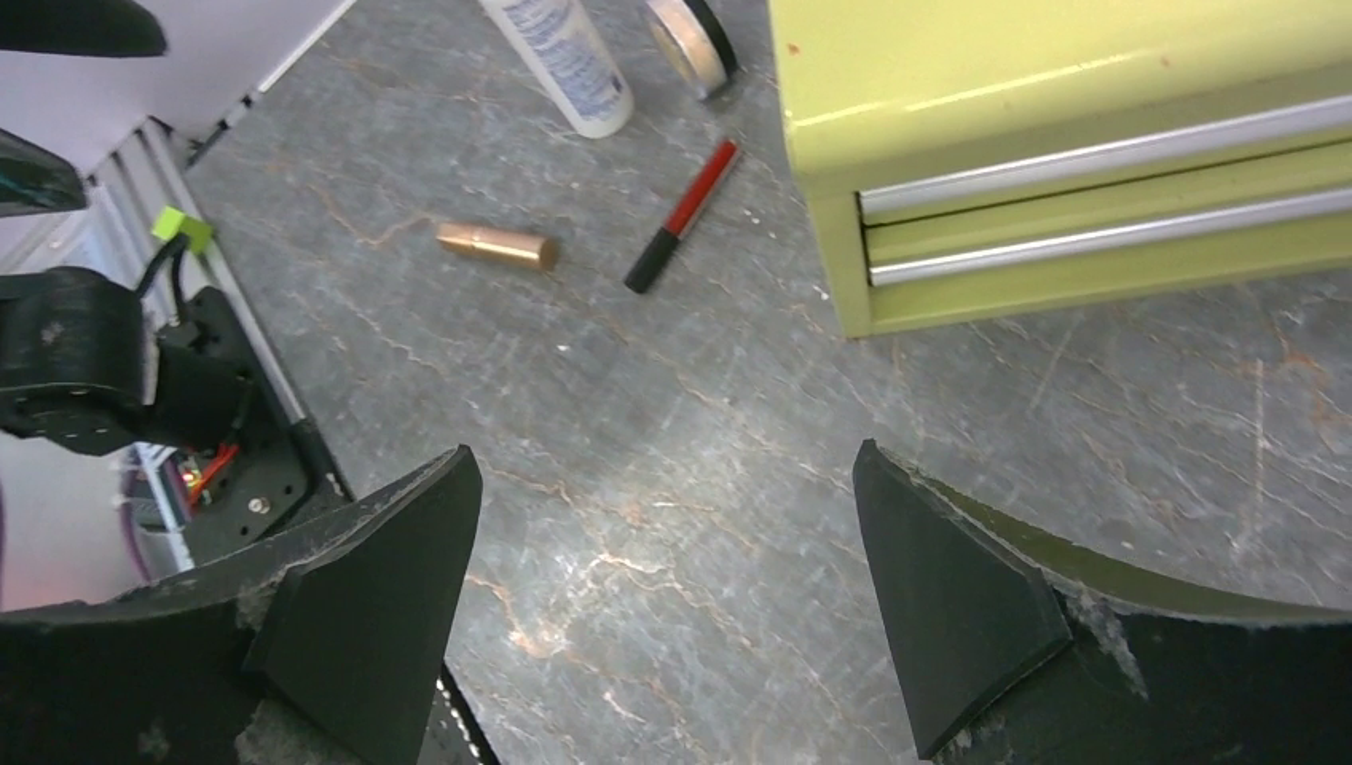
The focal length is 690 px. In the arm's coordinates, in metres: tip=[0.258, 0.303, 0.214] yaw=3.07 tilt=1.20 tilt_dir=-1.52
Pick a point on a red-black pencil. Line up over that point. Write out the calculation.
Red-black pencil: pixel (678, 223)
Spot straight below the gripper: (796, 536)
Offset right in the picture ≈ -0.055 m
Offset up in the picture ≈ 0.174 m
Picture right, in the arm's axes = (cos(yaw), sin(yaw)) = (cos(3.07), sin(3.07)) = (-0.997, 0.072)
Picture up, in the arm's axes = (-sin(yaw), cos(yaw)) = (-0.072, -0.997)
Move = offset right × picture right + offset up × picture up = -0.055 × (-0.997, 0.072) + 0.174 × (-0.072, -0.997) = (0.042, -0.177) m
Target = tip + move = (0.258, 0.303) + (0.042, -0.177) = (0.300, 0.126) m
Distance to move = √(0.042² + (-0.177)²) = 0.182 m
Lined up before moving (within 0.02 m)? 0.182 ≥ 0.02, so no
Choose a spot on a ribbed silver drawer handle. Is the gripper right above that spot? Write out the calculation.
Ribbed silver drawer handle: pixel (1274, 211)
Spot straight below the gripper: (796, 536)
Offset right in the picture ≈ 0.186 m
Offset up in the picture ≈ 0.103 m
Picture right, in the arm's axes = (cos(yaw), sin(yaw)) = (cos(3.07), sin(3.07)) = (-0.997, 0.072)
Picture up, in the arm's axes = (-sin(yaw), cos(yaw)) = (-0.072, -0.997)
Move = offset right × picture right + offset up × picture up = 0.186 × (-0.997, 0.072) + 0.103 × (-0.072, -0.997) = (-0.193, -0.089) m
Target = tip + move = (0.258, 0.303) + (-0.193, -0.089) = (0.065, 0.214) m
Distance to move = √((-0.193)² + (-0.089)²) = 0.213 m
Lined up (within 0.02 m)? 0.213 ≥ 0.02, so no
